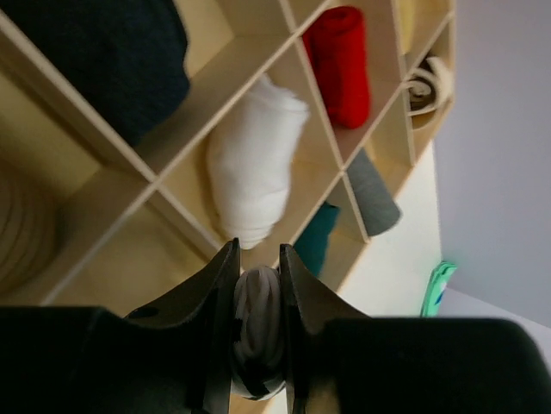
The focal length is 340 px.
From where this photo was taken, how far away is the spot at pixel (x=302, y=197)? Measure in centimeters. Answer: Approximately 25.2 cm.
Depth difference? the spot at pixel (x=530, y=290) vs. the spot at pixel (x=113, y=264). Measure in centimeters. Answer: Approximately 54.5 cm.
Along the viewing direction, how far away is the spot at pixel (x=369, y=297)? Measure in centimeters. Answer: Approximately 53.0 cm.
